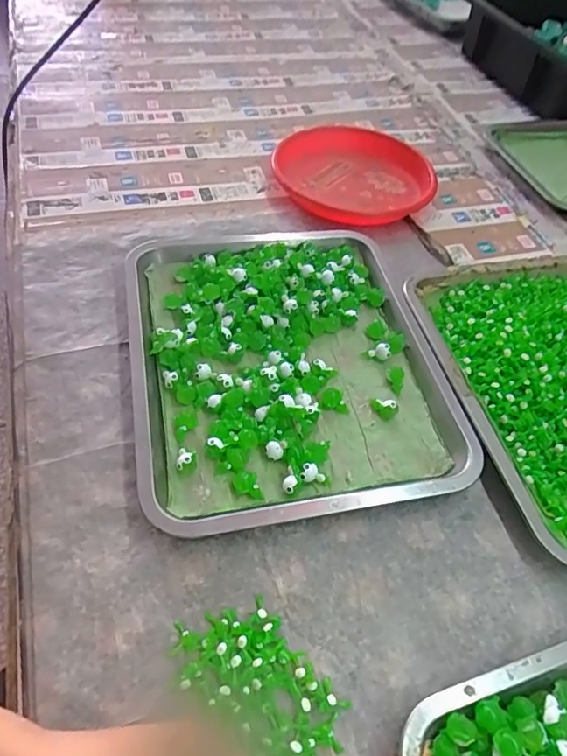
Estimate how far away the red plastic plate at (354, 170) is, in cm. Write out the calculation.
Opposite edges: (274, 177), (437, 178)
Actual size ≈ 20.5 cm
Size in the image = √((437 - 274)² + (178 - 177)²) = 163 px
Focal length ≈ 520 px
Depth = focal length · actual size / size in the image = 520 · 20.5 / 163 = 65.4 cm
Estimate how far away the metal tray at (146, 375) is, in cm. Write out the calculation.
Opposite edges: (135, 447), (482, 449)
Actual size ≈ 31.0 cm
Size in the image = √((482 - 135)² + (449 - 447)²) = 347 px
Depth = focal length · actual size / size in the image = 520 · 31.0 / 347 = 46.5 cm
